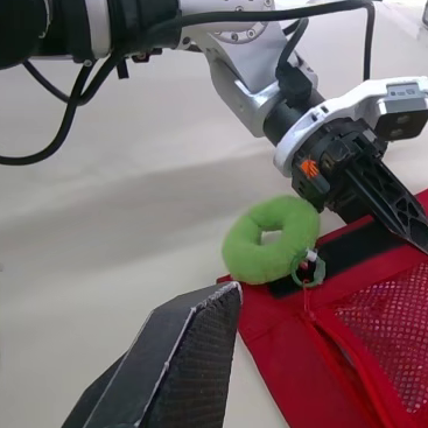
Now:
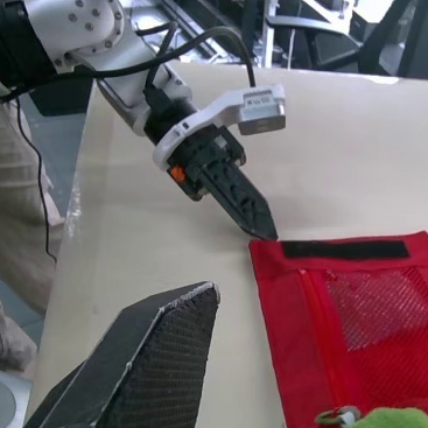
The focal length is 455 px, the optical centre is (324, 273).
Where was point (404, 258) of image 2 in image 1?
hidden
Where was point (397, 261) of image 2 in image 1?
hidden
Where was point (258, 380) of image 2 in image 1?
hidden
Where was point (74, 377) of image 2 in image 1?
on the gripper
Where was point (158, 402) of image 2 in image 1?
on the gripper
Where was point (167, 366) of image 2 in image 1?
on the gripper
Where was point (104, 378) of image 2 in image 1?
on the gripper
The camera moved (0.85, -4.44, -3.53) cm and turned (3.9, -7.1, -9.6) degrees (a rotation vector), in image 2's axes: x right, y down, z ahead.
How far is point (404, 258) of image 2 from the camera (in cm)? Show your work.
Match in image 1: hidden, so can't triangulate
Estimated depth ≈ 43.3 cm
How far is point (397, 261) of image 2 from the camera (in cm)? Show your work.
Match in image 1: hidden, so can't triangulate
Estimated depth ≈ 42.9 cm
